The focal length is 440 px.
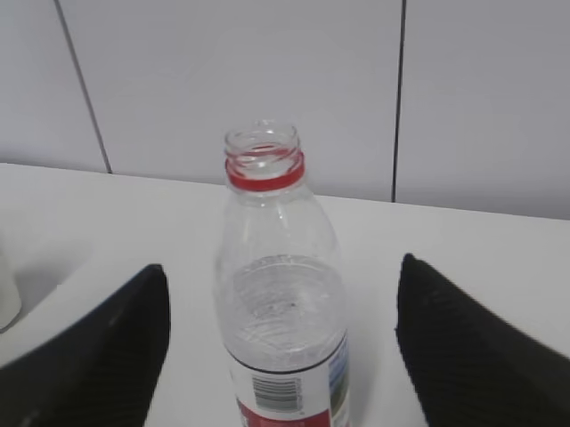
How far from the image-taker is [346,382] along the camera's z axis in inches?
8.85

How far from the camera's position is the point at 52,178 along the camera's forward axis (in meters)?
0.65

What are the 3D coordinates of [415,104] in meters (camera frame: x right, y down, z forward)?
(0.139, -0.101, 0.474)

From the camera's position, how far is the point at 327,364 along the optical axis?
0.646 feet

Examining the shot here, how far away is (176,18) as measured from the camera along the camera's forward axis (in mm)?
496

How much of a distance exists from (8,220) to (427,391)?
1.967 feet

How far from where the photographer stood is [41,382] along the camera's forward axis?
0.07m

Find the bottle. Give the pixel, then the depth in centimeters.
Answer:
(280, 311), 18.3 centimeters

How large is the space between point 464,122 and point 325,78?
0.16m

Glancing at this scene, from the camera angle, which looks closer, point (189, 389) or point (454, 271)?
point (189, 389)

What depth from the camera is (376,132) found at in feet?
1.65

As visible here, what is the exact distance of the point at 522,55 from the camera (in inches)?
16.59

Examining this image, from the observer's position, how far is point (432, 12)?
1.382 feet

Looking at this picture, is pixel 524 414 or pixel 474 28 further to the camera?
pixel 474 28

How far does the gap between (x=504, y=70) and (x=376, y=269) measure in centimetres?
23.3

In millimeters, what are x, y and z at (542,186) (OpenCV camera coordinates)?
(283, -12, 488)

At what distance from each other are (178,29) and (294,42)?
0.14m

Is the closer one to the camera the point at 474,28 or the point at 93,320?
the point at 93,320
